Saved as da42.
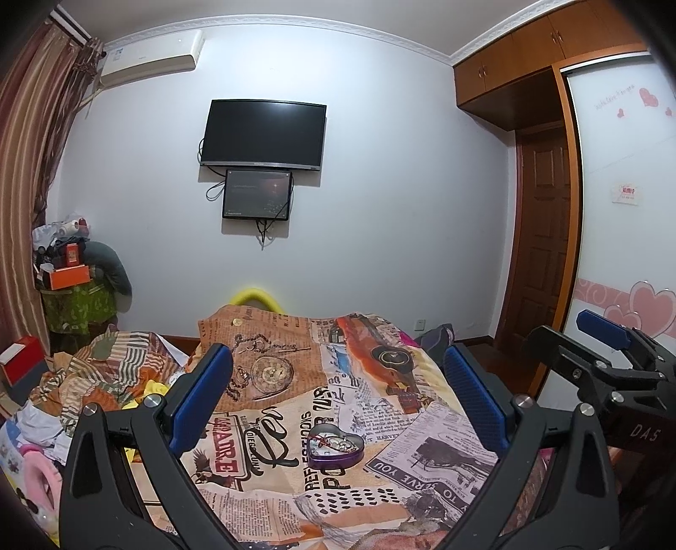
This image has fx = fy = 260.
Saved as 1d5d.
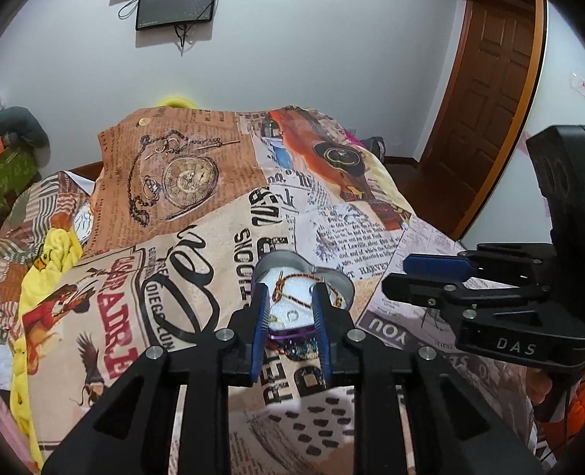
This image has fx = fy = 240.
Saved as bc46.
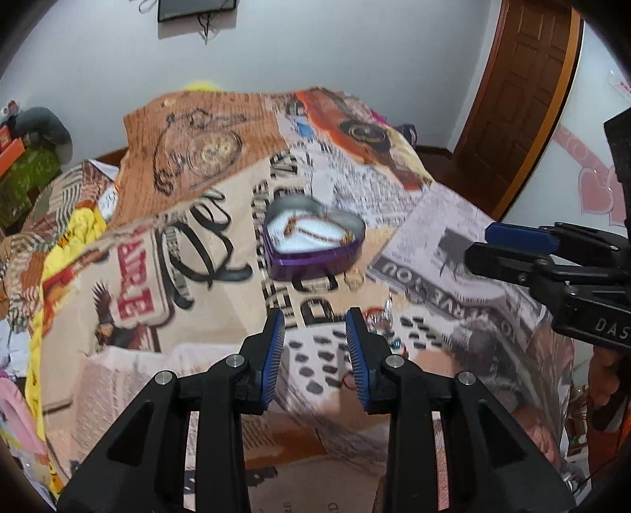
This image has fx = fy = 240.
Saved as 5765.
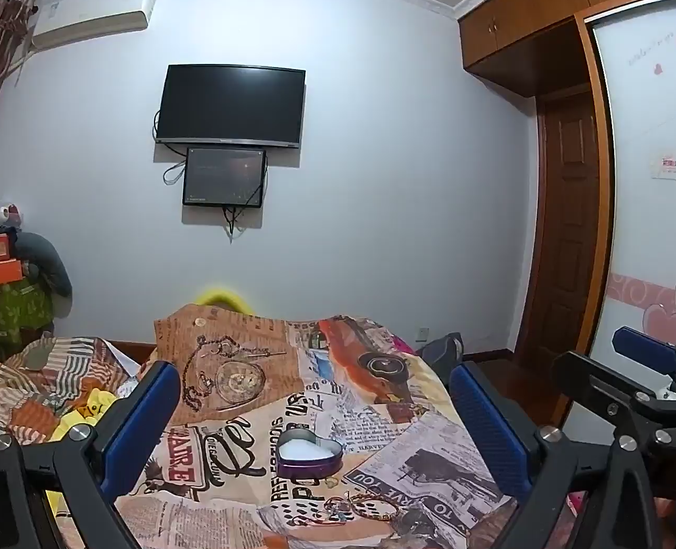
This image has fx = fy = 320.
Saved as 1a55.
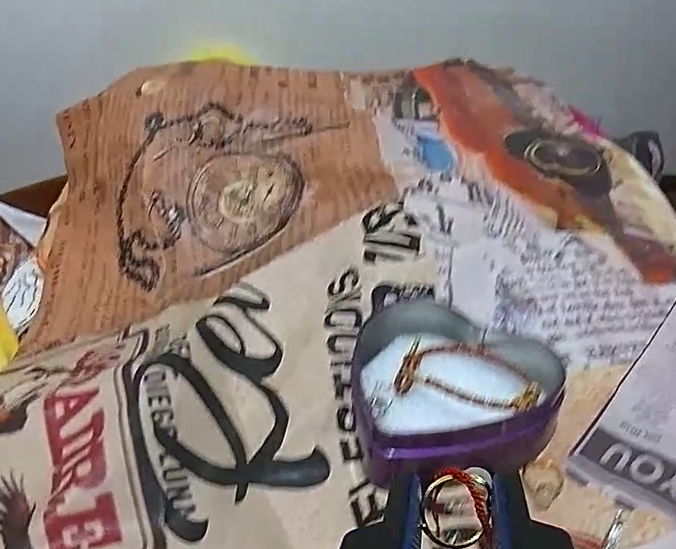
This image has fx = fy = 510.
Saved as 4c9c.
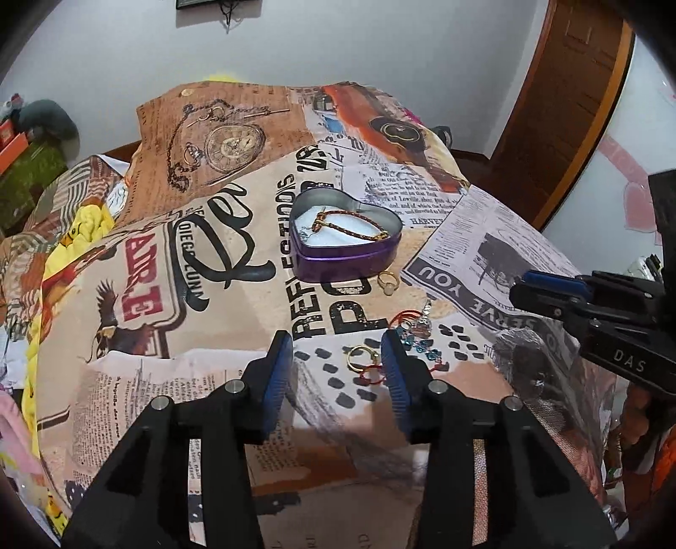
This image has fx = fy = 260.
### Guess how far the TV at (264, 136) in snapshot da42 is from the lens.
It's about 1.32 metres away.

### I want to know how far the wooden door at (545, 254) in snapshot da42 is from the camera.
The depth is 1.54 metres.

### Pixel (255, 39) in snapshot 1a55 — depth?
It's roughly 1.26 metres from the lens.

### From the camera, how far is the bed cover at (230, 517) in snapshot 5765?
I'd say 0.28 metres.

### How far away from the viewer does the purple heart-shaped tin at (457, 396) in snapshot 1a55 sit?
Approximately 0.20 metres.

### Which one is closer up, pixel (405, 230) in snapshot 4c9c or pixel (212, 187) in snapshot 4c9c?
pixel (405, 230) in snapshot 4c9c

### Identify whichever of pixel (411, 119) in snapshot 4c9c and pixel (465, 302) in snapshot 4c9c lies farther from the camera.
The more distant is pixel (411, 119) in snapshot 4c9c.

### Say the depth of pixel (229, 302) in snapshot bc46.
It's roughly 0.20 metres from the lens.

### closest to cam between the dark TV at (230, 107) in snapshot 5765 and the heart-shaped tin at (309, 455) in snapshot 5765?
I'd say the heart-shaped tin.

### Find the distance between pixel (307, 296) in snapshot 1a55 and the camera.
0.32 metres, roughly.

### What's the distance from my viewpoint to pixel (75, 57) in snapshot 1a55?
Maybe 1.17 metres.

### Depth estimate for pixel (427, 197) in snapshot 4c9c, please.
Around 0.31 metres.

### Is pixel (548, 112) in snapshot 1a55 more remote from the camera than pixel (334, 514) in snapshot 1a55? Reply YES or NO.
YES

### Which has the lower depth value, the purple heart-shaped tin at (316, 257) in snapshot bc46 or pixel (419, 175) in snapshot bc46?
That would be the purple heart-shaped tin at (316, 257) in snapshot bc46.

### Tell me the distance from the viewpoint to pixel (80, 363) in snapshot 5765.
Approximately 0.81 metres.

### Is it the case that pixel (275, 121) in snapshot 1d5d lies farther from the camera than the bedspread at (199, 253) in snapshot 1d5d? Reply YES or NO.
YES

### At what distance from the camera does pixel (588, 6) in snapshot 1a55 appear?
Roughly 1.29 metres from the viewpoint.

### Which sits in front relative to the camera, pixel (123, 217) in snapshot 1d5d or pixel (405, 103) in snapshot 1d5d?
Pixel (123, 217) in snapshot 1d5d, by the look of it.

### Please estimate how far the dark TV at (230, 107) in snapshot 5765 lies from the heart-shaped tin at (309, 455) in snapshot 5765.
My estimate is 1.51 metres.

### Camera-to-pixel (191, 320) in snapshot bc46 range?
The depth is 0.19 metres.

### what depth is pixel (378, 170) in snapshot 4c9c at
That's 0.33 metres.

